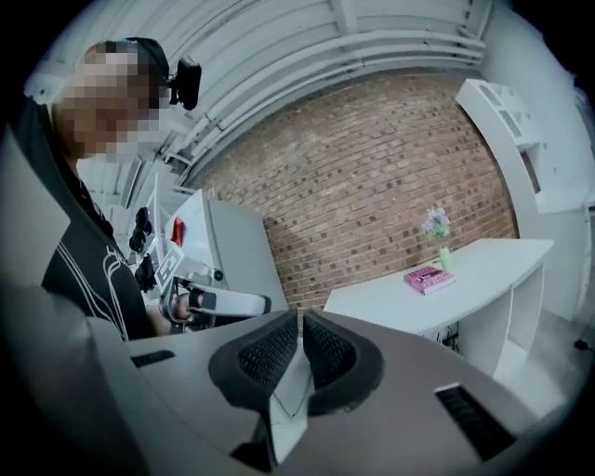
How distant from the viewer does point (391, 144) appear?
0.883 metres

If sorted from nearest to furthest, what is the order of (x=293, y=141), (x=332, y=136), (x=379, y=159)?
(x=379, y=159) < (x=332, y=136) < (x=293, y=141)

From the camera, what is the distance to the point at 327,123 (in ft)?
3.463

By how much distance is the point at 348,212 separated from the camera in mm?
1012

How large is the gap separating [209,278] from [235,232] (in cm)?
68.5

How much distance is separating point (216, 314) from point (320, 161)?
1.219 metres

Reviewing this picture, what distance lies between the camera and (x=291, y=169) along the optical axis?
1170mm

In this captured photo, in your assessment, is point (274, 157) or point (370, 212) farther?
point (274, 157)

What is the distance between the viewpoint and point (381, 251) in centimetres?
92.9

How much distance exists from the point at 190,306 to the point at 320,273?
100.3 cm

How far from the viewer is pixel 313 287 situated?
1.099 meters

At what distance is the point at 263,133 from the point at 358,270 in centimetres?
162.4

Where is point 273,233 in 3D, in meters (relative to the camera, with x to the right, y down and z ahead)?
(-0.232, -0.030, 1.223)

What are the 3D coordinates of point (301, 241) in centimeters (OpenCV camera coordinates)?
(1.3, 3.3, 113.5)

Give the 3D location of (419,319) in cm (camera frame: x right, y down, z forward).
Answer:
(41.1, 28.3, 35.3)

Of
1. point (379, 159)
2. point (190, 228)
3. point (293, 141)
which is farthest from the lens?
point (293, 141)

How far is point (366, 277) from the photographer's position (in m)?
0.963

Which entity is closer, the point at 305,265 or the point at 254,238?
the point at 254,238

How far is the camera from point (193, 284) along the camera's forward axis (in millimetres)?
154

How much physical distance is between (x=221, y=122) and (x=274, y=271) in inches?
64.17

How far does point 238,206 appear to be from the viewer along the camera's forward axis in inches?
36.45

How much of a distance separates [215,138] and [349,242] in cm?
179.0

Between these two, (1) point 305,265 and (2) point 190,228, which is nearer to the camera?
(2) point 190,228
